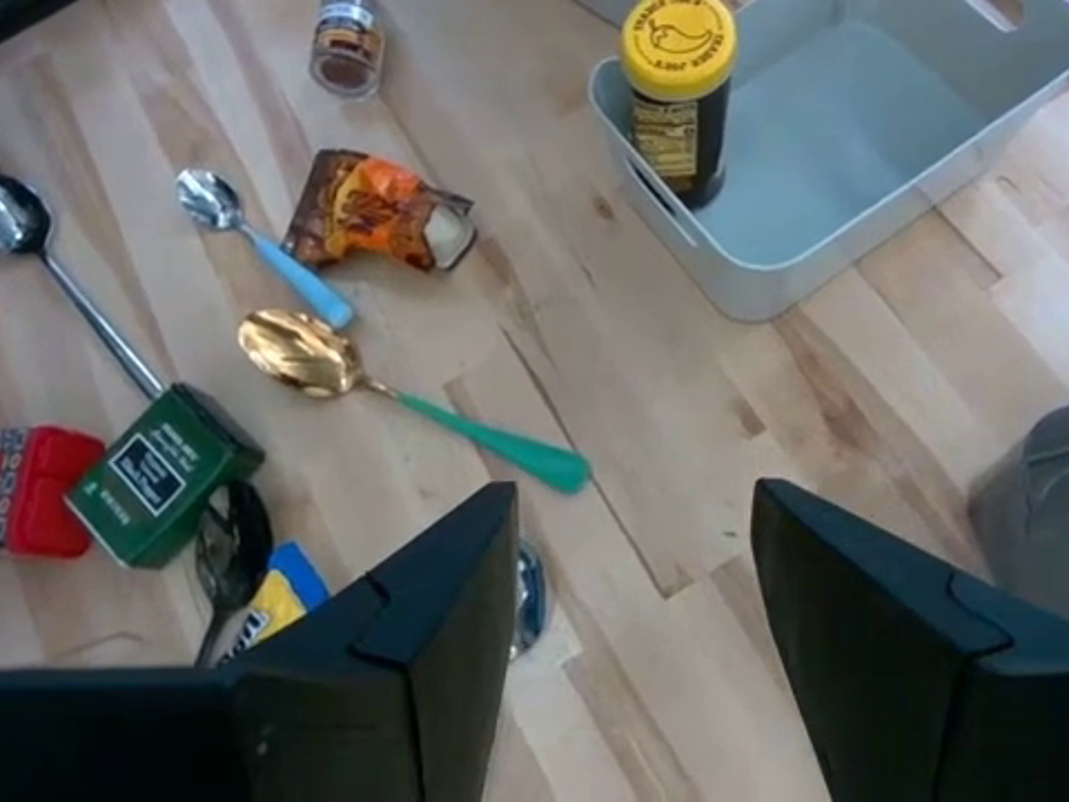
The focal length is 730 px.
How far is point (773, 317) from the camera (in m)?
0.38
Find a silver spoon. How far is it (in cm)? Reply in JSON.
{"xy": [10, 210], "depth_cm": 44.4}
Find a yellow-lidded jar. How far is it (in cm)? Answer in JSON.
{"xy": [678, 34], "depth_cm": 30.3}
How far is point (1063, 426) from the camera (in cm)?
26.7
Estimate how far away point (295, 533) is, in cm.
38.0
